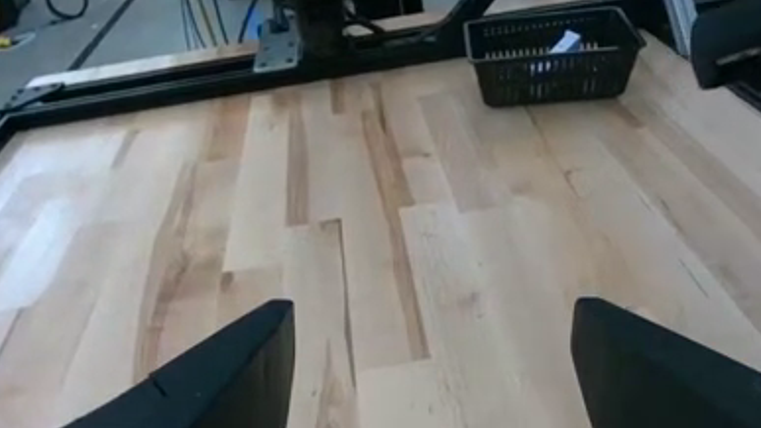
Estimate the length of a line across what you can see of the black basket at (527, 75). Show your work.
True size ~ 14.5 cm
Edge pixels: (472, 63), (638, 49)
Size in pixels = sqrt((638 - 472)**2 + (63 - 49)**2) = 167 px
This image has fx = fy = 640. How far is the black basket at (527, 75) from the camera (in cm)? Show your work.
Distance from the camera = focal length * true size / size in pixels = 640 * 14.5 / 167 = 55.6 cm
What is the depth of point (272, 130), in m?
0.62
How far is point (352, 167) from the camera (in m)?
0.55
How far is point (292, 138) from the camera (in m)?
0.61
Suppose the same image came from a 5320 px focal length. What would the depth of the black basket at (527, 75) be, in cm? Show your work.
Distance from the camera = focal length * true size / size in pixels = 5320 * 14.5 / 167 = 461.9 cm
